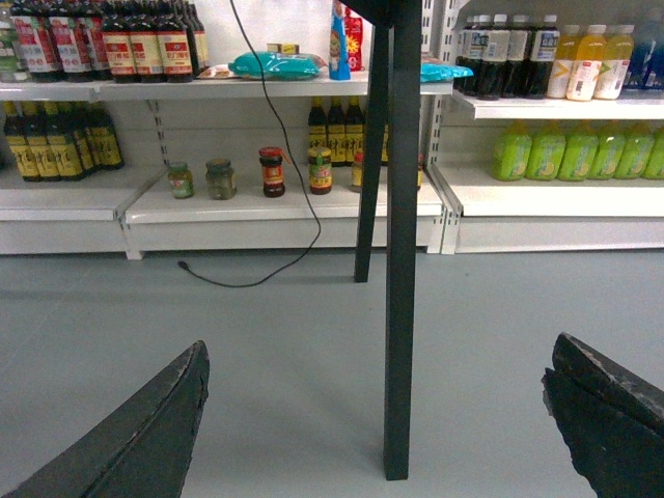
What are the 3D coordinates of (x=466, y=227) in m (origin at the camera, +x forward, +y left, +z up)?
(1.242, -0.379, 0.088)

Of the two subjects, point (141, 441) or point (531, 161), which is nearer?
point (141, 441)

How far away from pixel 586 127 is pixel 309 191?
2.888ft

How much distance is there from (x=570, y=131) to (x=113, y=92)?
1319 mm

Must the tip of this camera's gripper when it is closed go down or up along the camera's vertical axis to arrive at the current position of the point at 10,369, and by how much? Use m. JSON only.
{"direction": "down", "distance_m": 0.219}

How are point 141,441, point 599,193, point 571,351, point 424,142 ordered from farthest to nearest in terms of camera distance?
point 424,142
point 599,193
point 571,351
point 141,441

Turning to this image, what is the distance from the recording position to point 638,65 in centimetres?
126.3

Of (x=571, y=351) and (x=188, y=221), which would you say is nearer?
(x=571, y=351)

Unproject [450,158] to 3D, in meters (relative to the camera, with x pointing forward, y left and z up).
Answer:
(1.520, -0.407, 0.363)

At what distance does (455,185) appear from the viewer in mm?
1321

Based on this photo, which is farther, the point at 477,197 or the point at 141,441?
the point at 477,197

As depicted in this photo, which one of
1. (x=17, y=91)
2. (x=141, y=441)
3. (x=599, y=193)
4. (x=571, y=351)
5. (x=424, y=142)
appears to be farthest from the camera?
(x=424, y=142)

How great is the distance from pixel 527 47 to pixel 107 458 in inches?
54.28

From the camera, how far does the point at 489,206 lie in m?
1.187

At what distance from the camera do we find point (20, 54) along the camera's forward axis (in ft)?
3.639

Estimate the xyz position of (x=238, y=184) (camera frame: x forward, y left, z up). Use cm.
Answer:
(133.7, 32.7, 23.5)

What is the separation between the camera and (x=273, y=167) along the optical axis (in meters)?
1.198

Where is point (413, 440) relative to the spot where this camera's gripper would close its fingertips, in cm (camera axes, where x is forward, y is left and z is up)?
(62.7, -12.1, -30.1)

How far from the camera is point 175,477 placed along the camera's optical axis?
0.273 ft

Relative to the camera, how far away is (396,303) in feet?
1.971

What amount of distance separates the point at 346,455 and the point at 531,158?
3.583ft

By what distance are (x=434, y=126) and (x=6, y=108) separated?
137.3 centimetres

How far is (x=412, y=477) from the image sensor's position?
669 mm

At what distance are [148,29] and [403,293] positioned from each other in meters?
0.942

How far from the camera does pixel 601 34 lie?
43.29 inches

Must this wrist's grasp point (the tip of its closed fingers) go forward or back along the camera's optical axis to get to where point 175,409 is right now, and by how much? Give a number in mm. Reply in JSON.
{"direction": "back", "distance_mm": 21}

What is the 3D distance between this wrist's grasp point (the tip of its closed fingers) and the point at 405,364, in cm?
55.0
